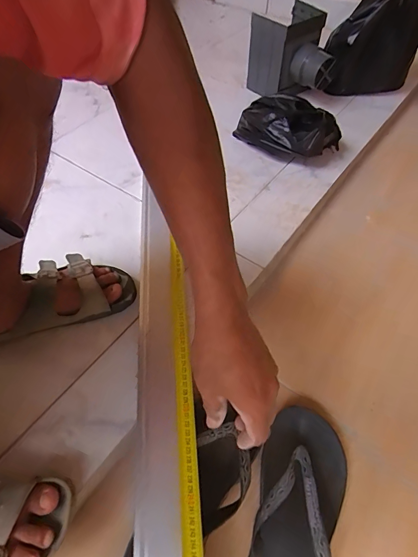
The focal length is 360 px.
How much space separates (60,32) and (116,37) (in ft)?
0.11

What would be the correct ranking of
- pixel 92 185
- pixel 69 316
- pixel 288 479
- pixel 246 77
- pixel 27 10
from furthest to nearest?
pixel 246 77 → pixel 92 185 → pixel 69 316 → pixel 288 479 → pixel 27 10

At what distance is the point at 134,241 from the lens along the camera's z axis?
0.67m

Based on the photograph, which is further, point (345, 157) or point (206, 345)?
point (345, 157)

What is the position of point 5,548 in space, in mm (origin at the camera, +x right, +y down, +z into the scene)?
(-211, 280, 375)

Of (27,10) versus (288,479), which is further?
(288,479)

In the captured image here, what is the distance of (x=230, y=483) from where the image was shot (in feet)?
1.47

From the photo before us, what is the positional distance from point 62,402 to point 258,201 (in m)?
0.49

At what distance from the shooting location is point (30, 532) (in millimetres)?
391

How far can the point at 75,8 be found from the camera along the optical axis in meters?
0.20

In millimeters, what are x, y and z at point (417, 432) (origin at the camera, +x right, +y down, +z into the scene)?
(295, 218, 514)

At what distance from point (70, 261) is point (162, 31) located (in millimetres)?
421

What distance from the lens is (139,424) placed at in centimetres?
48.2

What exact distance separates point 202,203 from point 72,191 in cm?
55.3

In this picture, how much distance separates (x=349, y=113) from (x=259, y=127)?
26.4 centimetres

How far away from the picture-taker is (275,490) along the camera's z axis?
0.42 m

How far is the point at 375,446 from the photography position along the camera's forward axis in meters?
0.52

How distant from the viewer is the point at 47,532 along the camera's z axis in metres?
0.40

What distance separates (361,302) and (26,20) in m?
0.62

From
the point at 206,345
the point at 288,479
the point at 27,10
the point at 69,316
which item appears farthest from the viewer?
the point at 69,316

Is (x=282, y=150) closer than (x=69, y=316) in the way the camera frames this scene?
No

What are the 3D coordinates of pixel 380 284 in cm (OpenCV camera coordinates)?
(31.4, 1.1, 66.3)

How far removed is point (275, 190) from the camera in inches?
29.24
